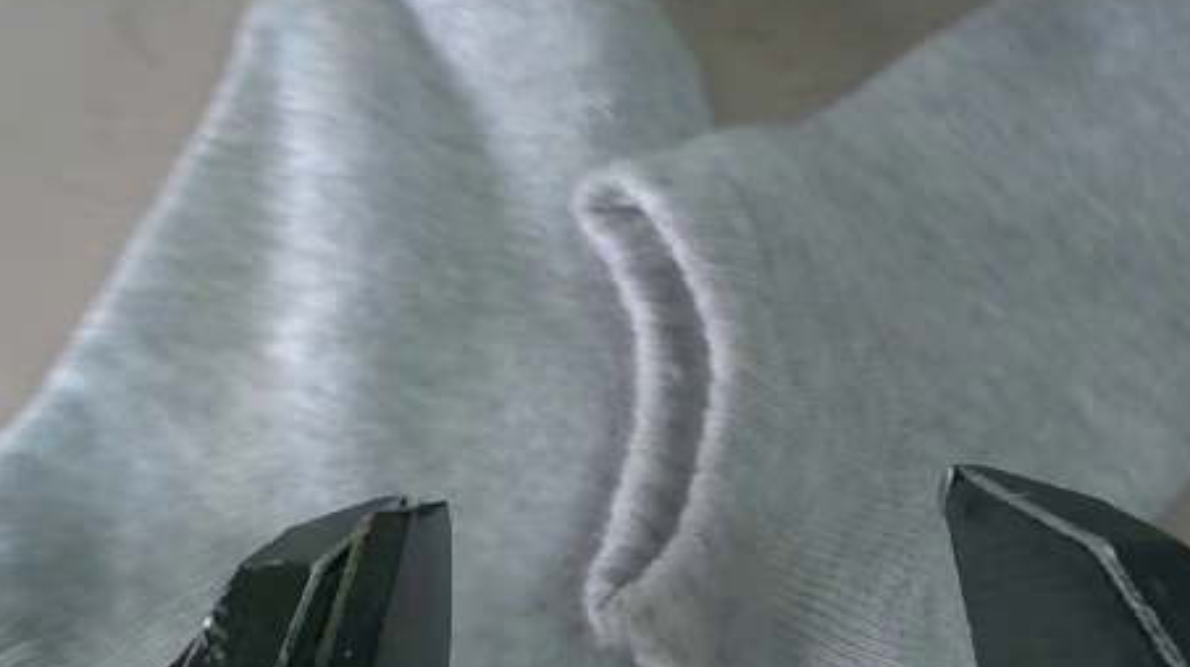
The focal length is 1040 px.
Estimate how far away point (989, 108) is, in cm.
16.1
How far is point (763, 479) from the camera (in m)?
0.12
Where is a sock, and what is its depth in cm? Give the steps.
Location: (1065, 245)
Edges: (763, 129), (1171, 500)
Span in pixels = √((1171 − 763)² + (500 − 129)²) = 551 px
Physical span ≈ 8.2 cm
Depth = focal length × physical span ÷ span in pixels = 1040 × 8.2 ÷ 551 = 15.5 cm
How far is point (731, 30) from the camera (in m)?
0.17
